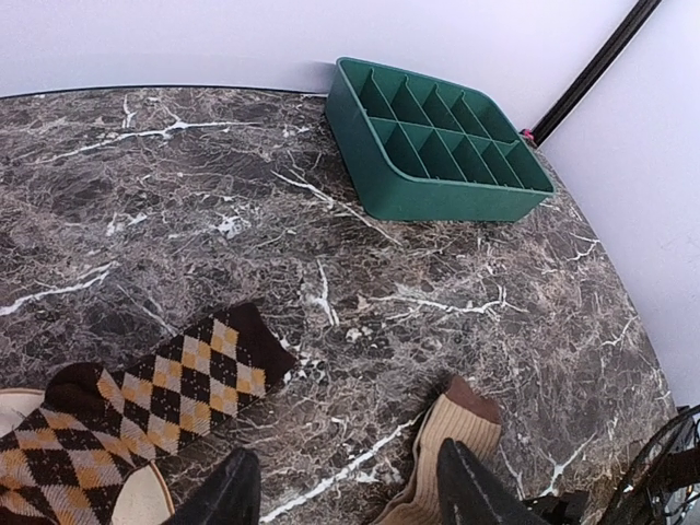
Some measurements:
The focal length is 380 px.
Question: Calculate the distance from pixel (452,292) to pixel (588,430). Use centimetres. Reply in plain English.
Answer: The straight-line distance between pixel (452,292) and pixel (588,430) is 26.9 cm.

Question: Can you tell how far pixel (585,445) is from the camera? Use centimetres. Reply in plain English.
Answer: Pixel (585,445) has a depth from the camera of 36.6 cm.

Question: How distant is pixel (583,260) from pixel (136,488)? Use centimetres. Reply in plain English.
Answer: The estimated distance from pixel (583,260) to pixel (136,488) is 70.3 cm.

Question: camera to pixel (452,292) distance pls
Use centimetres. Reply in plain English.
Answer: Pixel (452,292) appears at a camera distance of 41.6 cm.

